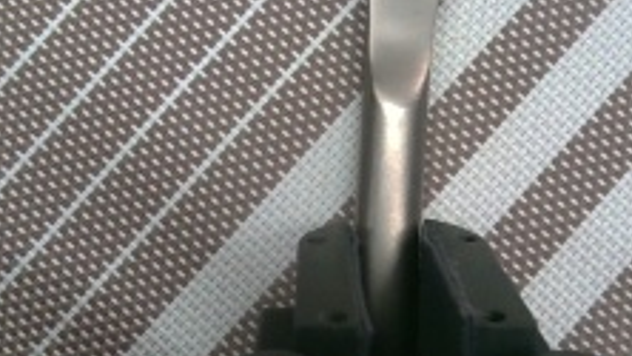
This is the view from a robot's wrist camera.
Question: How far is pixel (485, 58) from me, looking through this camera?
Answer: 11.4 centimeters.

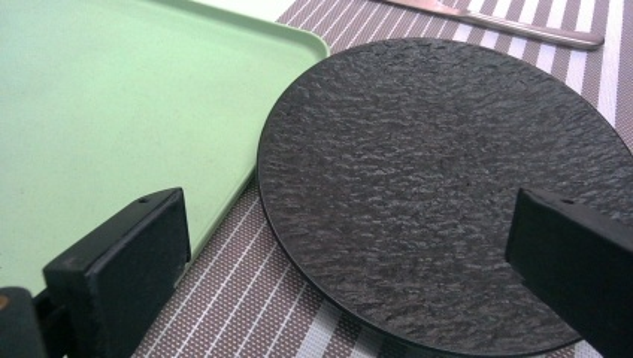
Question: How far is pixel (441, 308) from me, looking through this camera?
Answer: 14.5 centimeters.

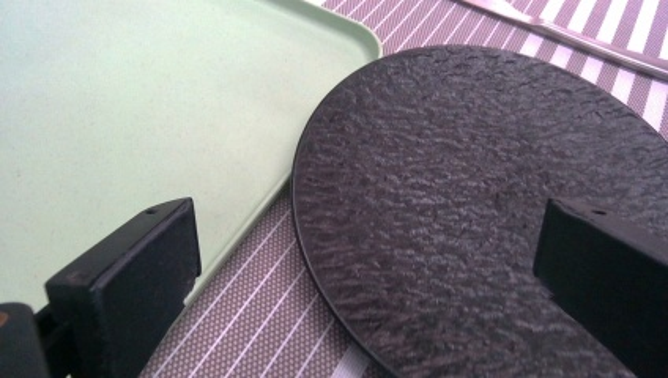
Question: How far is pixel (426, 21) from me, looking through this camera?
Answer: 27.0 centimeters.

